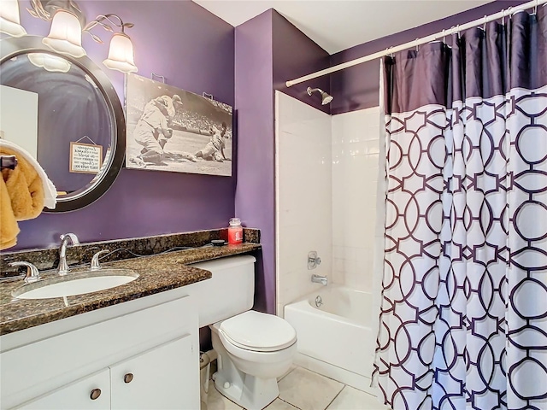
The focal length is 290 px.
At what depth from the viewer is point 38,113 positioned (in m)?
1.33

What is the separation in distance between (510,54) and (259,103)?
1.41 m

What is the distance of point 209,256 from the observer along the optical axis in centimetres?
171

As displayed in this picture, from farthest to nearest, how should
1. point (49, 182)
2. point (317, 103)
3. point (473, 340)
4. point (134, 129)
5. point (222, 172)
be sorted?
point (317, 103)
point (222, 172)
point (134, 129)
point (473, 340)
point (49, 182)

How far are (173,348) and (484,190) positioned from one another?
1.57 meters

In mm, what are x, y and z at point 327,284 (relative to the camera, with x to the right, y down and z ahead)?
(461, 671, 2477)

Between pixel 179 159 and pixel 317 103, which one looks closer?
pixel 179 159

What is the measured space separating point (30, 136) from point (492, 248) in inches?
85.5

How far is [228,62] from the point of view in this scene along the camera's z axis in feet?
7.24

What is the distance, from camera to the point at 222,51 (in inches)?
85.3

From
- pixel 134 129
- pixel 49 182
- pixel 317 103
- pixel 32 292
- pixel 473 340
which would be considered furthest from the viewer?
pixel 317 103

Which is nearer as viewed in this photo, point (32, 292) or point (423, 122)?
point (32, 292)

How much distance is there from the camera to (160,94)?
1725mm

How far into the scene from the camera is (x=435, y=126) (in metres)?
1.47

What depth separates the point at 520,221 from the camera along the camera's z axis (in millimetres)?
1258

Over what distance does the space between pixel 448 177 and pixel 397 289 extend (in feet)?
2.11

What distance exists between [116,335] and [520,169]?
5.73 feet

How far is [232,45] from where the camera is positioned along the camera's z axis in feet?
7.34

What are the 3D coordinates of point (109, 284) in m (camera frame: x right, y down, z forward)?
(-0.75, 0.36, 1.34)

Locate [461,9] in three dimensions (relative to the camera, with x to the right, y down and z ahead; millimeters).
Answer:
(1318, -1372, 2049)

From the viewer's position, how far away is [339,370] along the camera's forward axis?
186cm

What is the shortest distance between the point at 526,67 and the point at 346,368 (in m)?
1.84

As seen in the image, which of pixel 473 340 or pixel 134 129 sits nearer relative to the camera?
pixel 473 340
